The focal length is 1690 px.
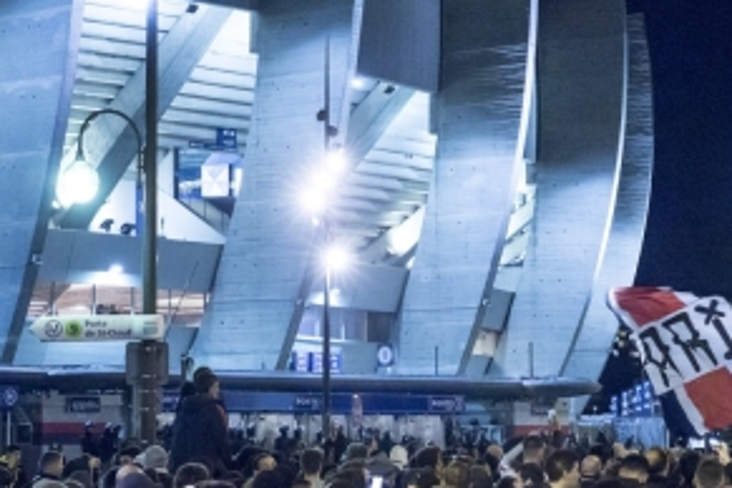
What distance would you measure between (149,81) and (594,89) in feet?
161

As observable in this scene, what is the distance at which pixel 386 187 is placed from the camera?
6103cm

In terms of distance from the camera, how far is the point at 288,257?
4690 centimetres

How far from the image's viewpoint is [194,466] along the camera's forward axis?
10.6 m

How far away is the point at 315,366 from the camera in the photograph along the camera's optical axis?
175ft

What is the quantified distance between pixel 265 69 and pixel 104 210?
309 inches

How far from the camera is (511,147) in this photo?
55128mm

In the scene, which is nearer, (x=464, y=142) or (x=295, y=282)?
(x=295, y=282)

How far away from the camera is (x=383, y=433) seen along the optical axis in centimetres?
4625

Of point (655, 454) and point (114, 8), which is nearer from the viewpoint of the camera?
point (655, 454)

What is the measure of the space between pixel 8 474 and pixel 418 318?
145ft

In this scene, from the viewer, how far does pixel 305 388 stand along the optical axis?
43977 millimetres

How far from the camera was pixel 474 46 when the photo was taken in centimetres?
5641

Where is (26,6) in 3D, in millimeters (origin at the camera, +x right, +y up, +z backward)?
(-8227, 5755, -41633)

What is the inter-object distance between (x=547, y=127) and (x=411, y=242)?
24.5ft

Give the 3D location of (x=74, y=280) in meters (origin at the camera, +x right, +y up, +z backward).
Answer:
(-8.11, -1.02, -47.39)

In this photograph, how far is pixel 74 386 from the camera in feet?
128

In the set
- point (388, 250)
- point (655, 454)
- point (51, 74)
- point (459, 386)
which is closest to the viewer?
point (655, 454)

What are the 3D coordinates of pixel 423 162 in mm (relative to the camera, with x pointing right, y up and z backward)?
(2096, 2949, -61172)

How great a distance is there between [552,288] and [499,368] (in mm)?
5392

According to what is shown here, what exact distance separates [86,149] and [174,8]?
5073 millimetres

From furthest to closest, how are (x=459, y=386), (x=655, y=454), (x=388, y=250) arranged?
(x=388, y=250)
(x=459, y=386)
(x=655, y=454)

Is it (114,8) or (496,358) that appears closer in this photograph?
(114,8)
